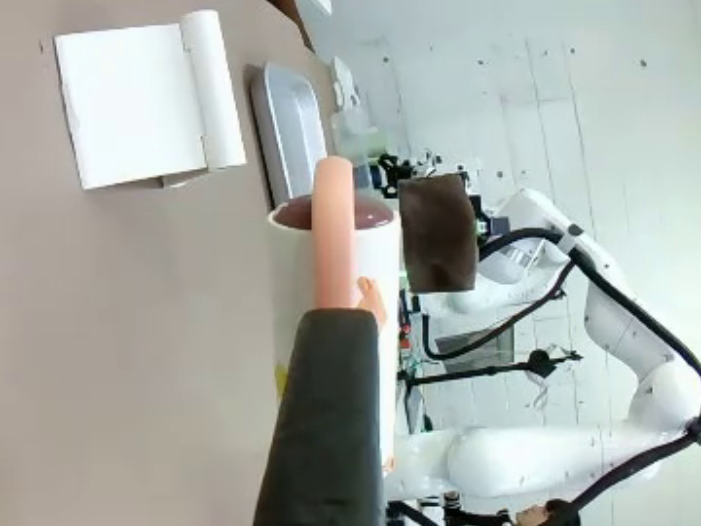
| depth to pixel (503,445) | 105.6 cm |
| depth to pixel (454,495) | 109.5 cm |
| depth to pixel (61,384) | 36.4 cm |
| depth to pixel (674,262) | 367.6 cm |
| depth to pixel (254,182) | 80.1 cm |
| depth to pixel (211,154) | 45.7 cm |
